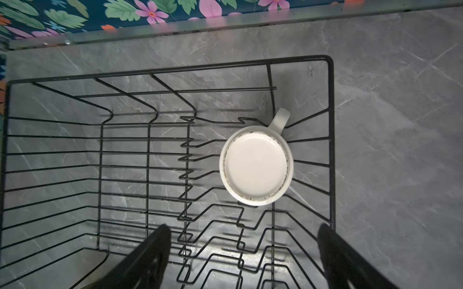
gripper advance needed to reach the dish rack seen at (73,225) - 16.7 centimetres
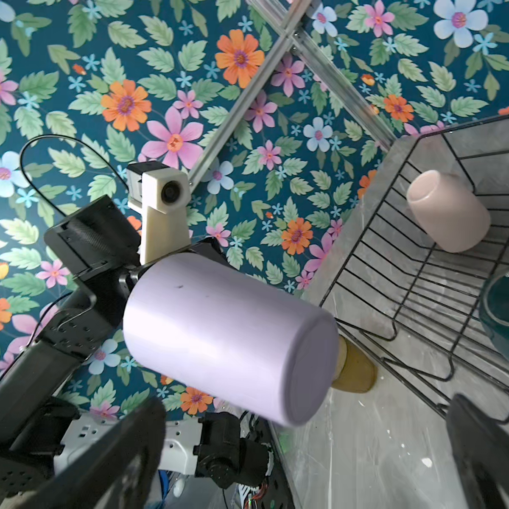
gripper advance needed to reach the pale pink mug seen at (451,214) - 30.6 centimetres
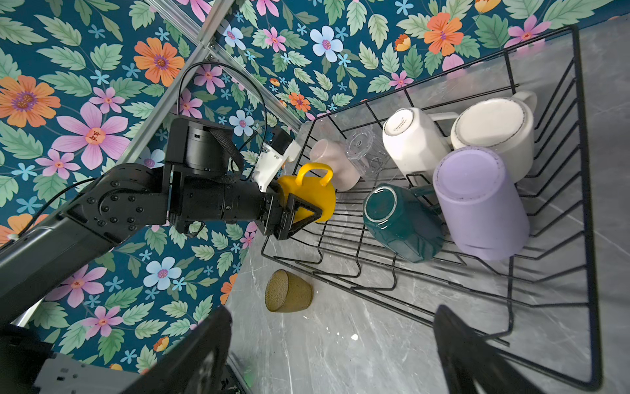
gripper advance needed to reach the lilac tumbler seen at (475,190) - 11.7 centimetres
